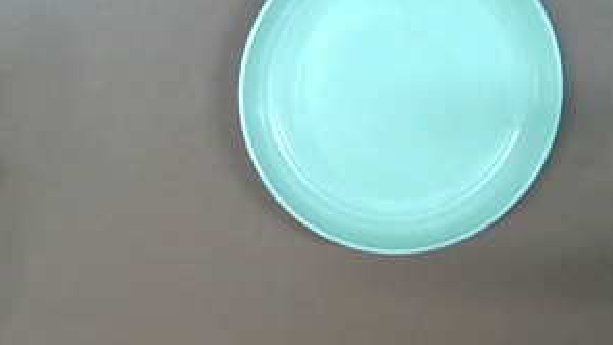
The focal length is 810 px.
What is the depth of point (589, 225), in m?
0.539
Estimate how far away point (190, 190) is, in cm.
54.0
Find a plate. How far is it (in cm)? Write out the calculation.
Pixel: (404, 65)
Edges: (240, 89), (562, 89)
Apparent size = 562 - 240 = 322 px
Real size ~ 19.8 cm
Depth = focal length * real size / apparent size = 810 * 19.8 / 322 = 49.8 cm
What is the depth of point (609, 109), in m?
0.517
